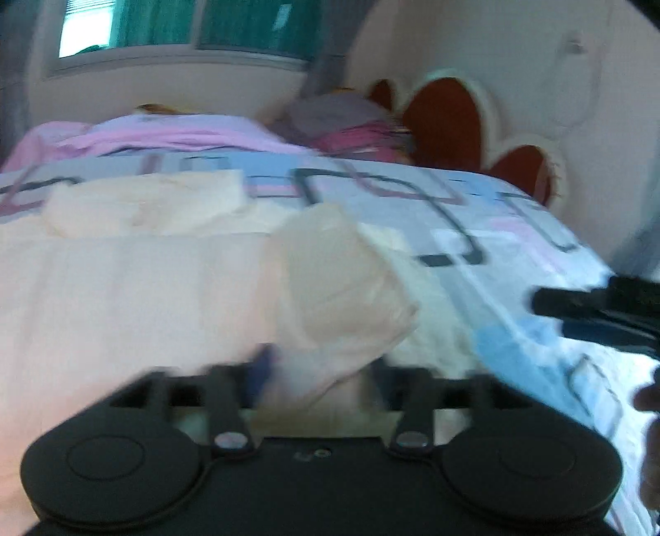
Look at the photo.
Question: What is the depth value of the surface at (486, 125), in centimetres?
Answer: 106.3 centimetres.

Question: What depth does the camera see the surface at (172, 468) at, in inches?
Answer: 1.8 inches.

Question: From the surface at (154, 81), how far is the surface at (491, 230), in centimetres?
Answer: 168.1 centimetres.

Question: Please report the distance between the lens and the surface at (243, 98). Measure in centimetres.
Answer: 147.5 centimetres.

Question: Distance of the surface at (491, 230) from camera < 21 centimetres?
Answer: No.

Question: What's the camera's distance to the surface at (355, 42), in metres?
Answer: 1.423 metres.

